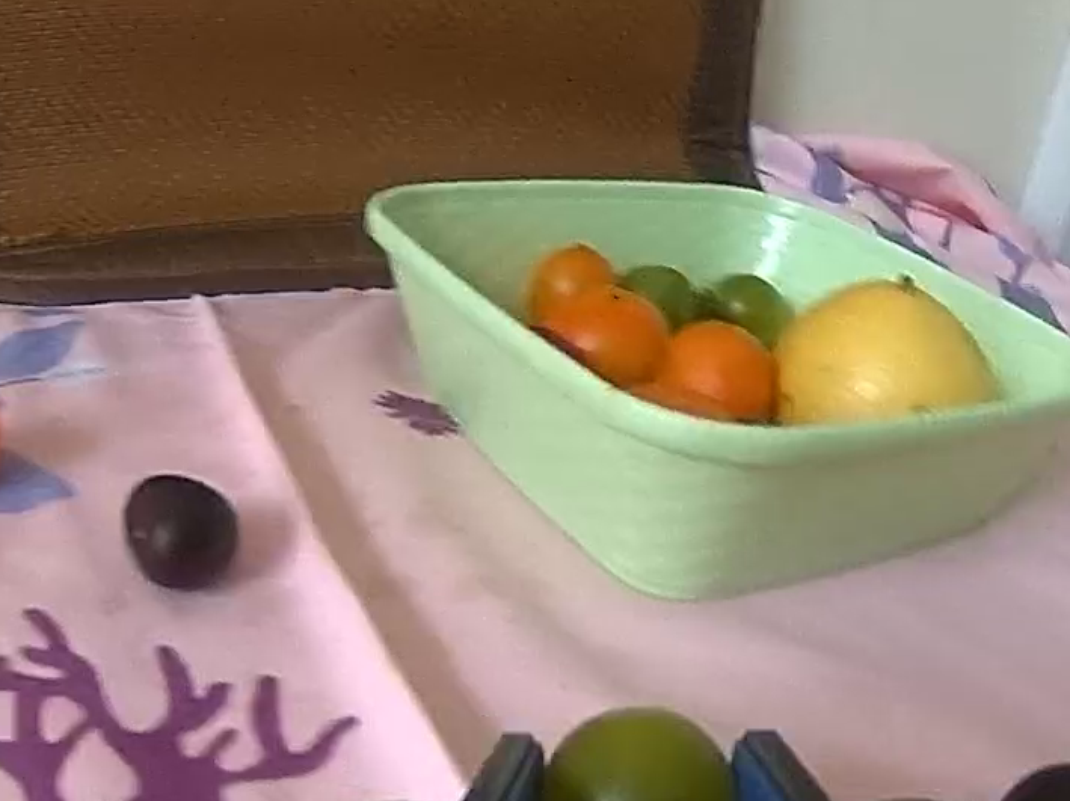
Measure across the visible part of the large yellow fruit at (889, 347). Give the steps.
Real size ≈ 5.2 cm
Endpoints: (777, 360), (972, 339)
Size in pixels = √((972 - 777)² + (360 - 339)²) = 196 px
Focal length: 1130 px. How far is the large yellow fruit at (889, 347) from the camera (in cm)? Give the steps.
Distance = focal length × real size / size in pixels = 1130 × 5.2 / 196 = 30.0 cm
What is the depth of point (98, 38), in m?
0.38
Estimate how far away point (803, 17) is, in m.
0.55
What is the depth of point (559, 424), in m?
0.25
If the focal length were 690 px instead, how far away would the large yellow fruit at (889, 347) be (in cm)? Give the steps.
Distance = focal length × real size / size in pixels = 690 × 5.2 / 196 = 18.3 cm
